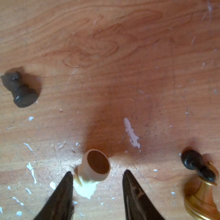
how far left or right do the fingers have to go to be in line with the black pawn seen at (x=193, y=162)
Looks like 77 mm right.
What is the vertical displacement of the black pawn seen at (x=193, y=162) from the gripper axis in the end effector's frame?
Around 5 mm up, I think.
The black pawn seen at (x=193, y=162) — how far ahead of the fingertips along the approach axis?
10 mm forward.
